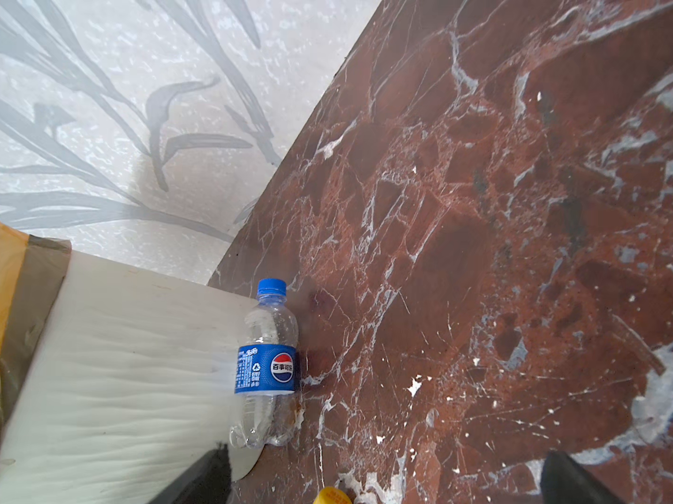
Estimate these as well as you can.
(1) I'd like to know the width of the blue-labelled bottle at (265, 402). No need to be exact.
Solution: About 5 centimeters, judging by the image.
